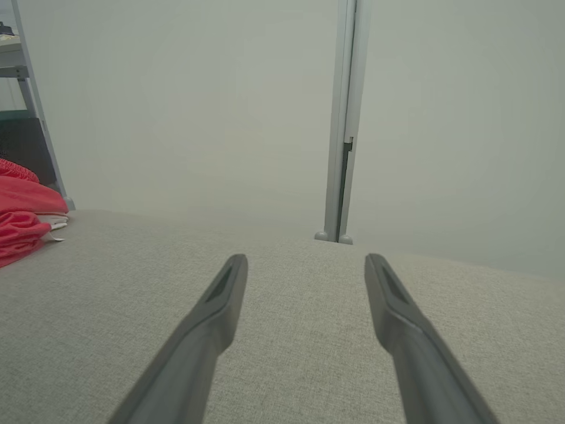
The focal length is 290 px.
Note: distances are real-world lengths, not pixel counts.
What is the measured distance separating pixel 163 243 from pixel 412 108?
585mm

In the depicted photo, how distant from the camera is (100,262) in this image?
1.252 ft

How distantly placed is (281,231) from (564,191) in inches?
26.73

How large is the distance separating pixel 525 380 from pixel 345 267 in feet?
0.70

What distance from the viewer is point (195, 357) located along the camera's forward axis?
0.217 feet

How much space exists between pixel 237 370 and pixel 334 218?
620mm

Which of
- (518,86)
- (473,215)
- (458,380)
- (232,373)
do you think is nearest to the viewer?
(458,380)

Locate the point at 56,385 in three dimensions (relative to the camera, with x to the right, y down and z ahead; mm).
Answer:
(-173, 132, 216)

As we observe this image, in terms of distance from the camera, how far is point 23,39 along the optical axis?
93.0 centimetres

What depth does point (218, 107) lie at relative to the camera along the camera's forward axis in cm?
80.6

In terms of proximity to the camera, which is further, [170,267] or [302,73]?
[302,73]

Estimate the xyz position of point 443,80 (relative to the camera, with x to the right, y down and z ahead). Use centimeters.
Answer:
(34.2, -27.8, 61.4)

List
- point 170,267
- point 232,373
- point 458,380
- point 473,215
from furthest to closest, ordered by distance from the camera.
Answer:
point 473,215 → point 170,267 → point 232,373 → point 458,380

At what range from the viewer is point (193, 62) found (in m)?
0.79

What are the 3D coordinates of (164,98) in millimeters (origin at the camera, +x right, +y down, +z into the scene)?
(-326, -314, 849)

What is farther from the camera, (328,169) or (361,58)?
(328,169)

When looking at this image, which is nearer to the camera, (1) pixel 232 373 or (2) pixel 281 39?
(1) pixel 232 373

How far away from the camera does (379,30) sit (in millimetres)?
630

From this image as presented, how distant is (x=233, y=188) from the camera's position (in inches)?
34.33

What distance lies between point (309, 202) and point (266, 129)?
0.22 m

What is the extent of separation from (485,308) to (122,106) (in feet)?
3.32

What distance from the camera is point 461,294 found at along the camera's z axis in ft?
1.06

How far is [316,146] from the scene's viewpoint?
755mm
